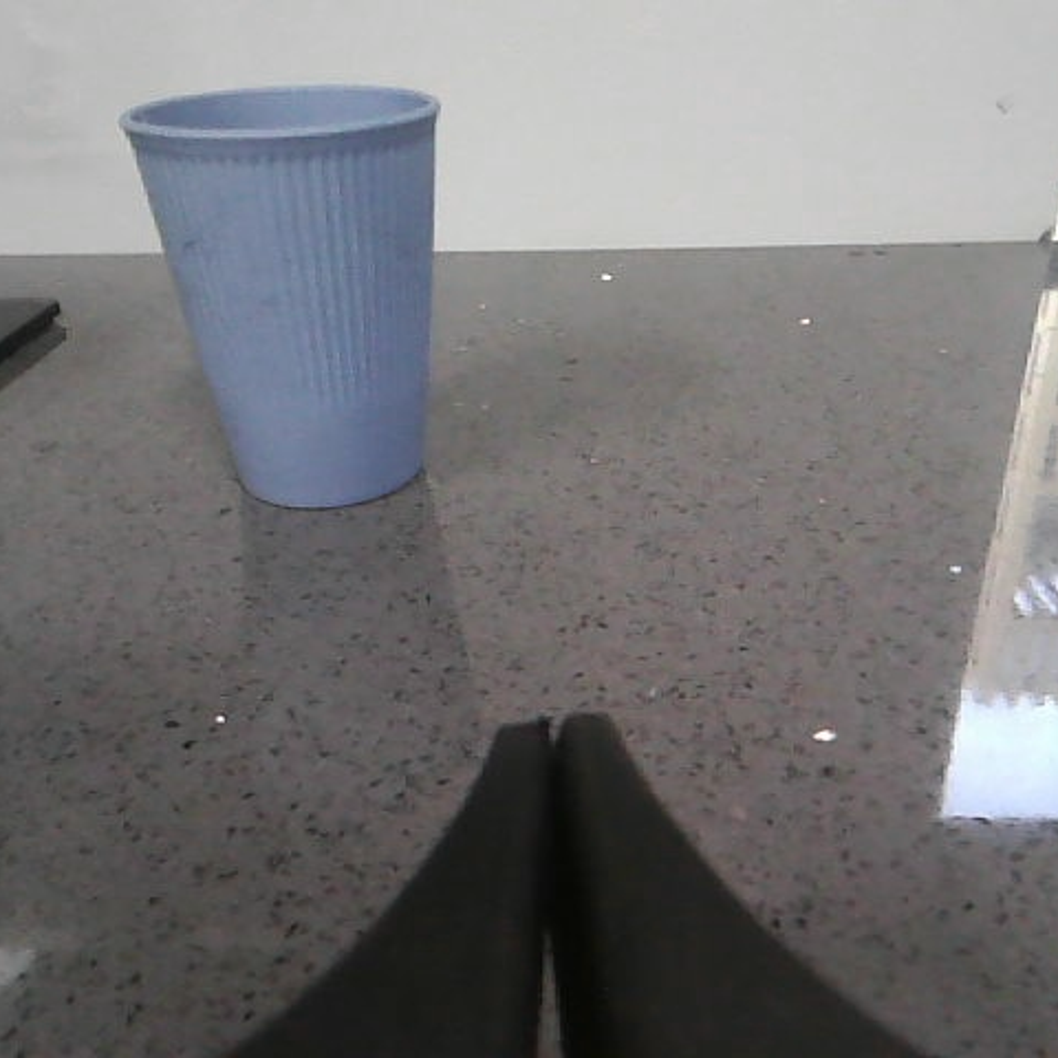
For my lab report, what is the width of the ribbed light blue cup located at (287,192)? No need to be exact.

7 centimeters

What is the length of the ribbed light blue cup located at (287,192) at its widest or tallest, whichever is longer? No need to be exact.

12 centimeters

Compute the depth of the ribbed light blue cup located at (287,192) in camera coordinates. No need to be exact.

26 centimeters

